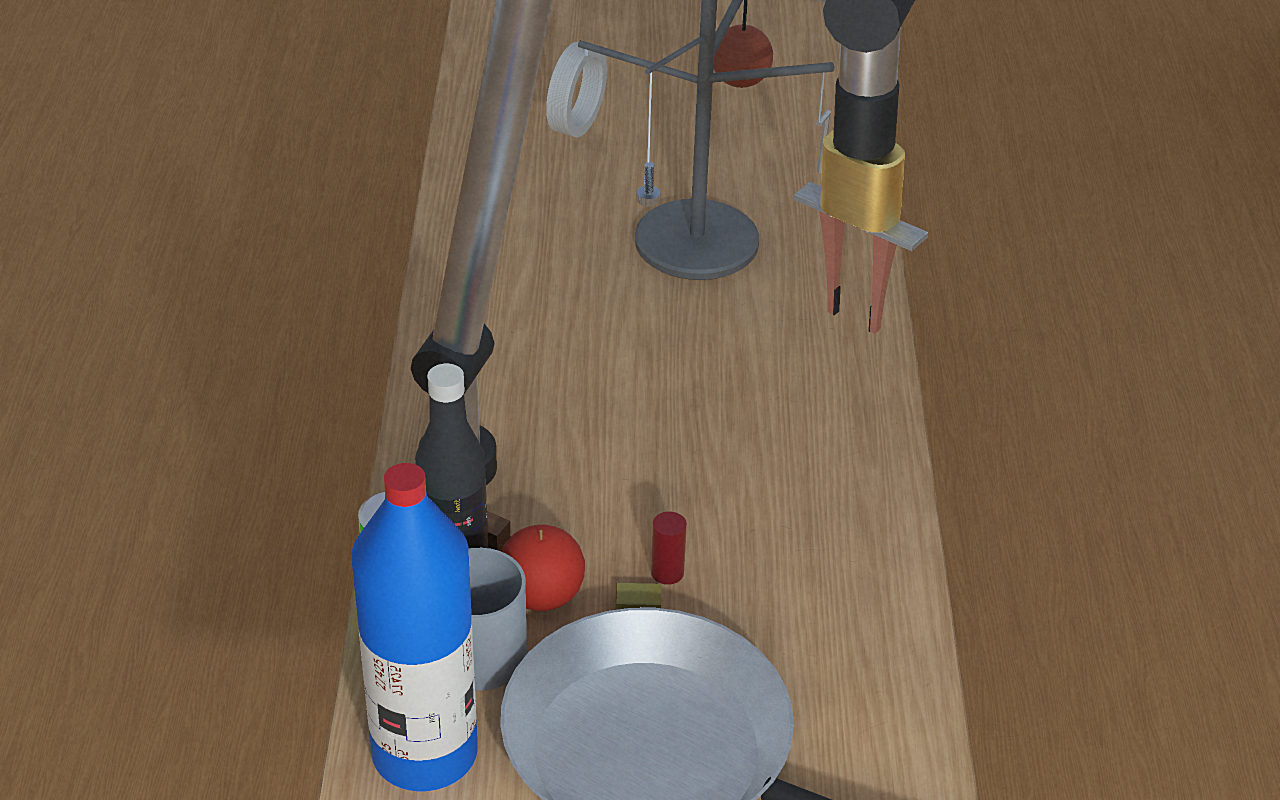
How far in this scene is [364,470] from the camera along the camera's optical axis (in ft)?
9.27

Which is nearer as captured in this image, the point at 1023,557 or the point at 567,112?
the point at 567,112

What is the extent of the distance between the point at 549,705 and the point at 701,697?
13.0cm

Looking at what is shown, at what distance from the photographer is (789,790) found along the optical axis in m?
1.59

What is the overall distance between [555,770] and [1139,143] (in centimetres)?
218.6

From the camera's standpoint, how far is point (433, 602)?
150.2cm

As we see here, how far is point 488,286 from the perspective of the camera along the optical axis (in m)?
1.76

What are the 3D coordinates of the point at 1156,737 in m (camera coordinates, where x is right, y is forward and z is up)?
(0.639, 2.498, -0.418)

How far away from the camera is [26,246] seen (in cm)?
319.5

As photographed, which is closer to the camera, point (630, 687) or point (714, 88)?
point (630, 687)

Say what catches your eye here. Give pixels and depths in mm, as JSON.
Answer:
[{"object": "bottle", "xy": [416, 637], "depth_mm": 1521}, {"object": "bolt", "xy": [648, 191], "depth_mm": 2009}]

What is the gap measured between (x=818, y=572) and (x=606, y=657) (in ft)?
0.74

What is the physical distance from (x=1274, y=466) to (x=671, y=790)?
152.9 centimetres

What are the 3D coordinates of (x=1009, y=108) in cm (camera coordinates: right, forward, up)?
(65.2, 356.1, 51.4)

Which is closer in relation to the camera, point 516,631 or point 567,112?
point 516,631

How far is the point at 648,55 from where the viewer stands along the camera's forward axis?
8.198 ft

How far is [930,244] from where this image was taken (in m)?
3.25

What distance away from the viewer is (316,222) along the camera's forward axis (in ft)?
10.70
